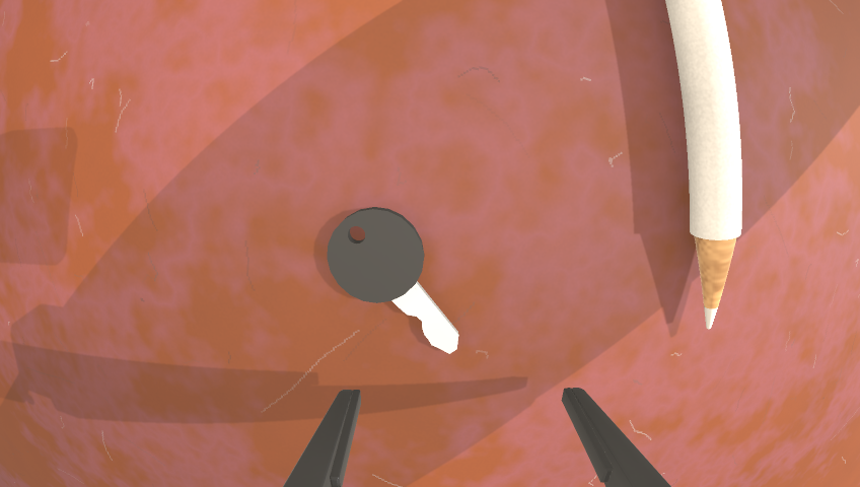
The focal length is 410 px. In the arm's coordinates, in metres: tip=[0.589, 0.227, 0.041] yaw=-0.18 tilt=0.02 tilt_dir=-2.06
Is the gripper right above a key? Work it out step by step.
Key: at (387, 269)
Where the gripper would land: (461, 377)
Offset right in the image ≈ -0.018 m
Offset up in the image ≈ 0.030 m
Image right, in the arm's axes = (cos(yaw), sin(yaw)) = (cos(-0.18), sin(-0.18)) = (0.984, -0.179)
Image up, in the arm's axes = (-sin(yaw), cos(yaw)) = (0.179, 0.984)
Move = offset right × image right + offset up × image up = -0.018 × (0.984, -0.179) + 0.030 × (0.179, 0.984) = (-0.012, 0.033) m
Target = tip + move = (0.589, 0.227) + (-0.012, 0.033) = (0.577, 0.260) m
Length of the move = √((-0.012)² + 0.033²) = 0.035 m
Lined up (within 0.02 m)? 0.035 ≥ 0.02, so no
